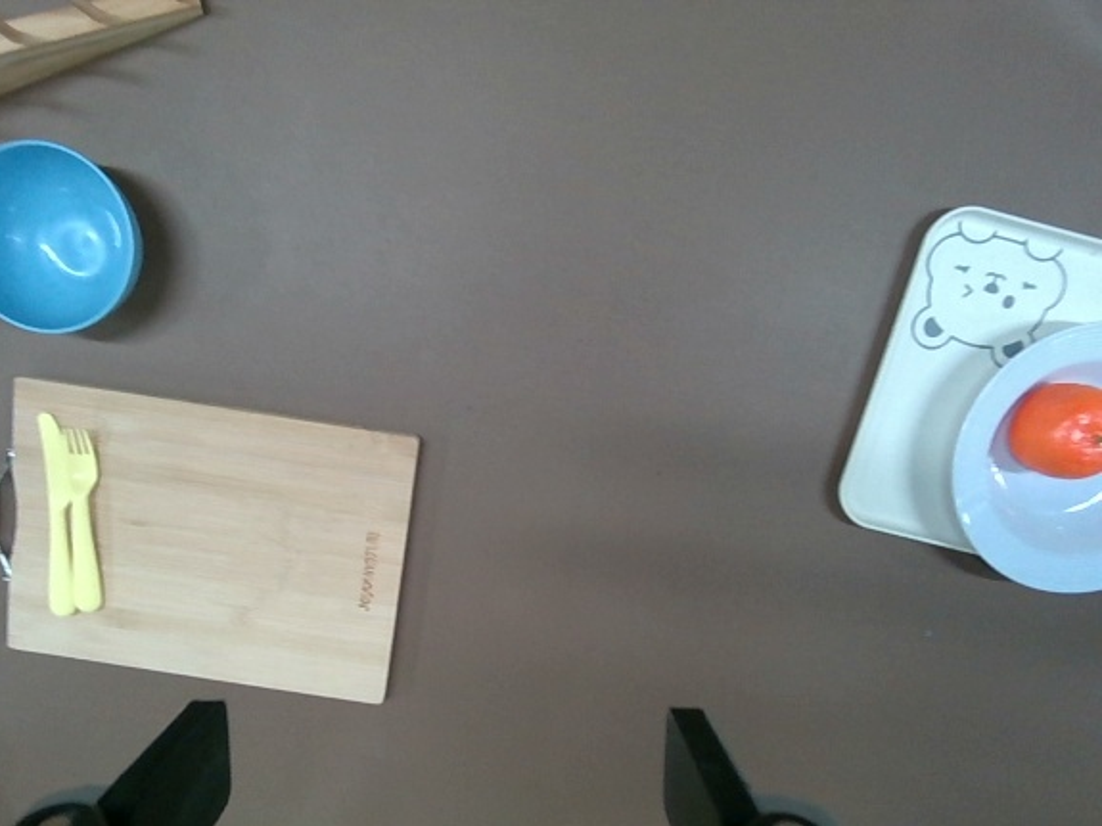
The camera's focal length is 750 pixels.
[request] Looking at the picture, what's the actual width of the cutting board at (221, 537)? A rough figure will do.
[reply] Looks like 33 centimeters.
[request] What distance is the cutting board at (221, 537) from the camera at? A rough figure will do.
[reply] Around 62 centimeters.
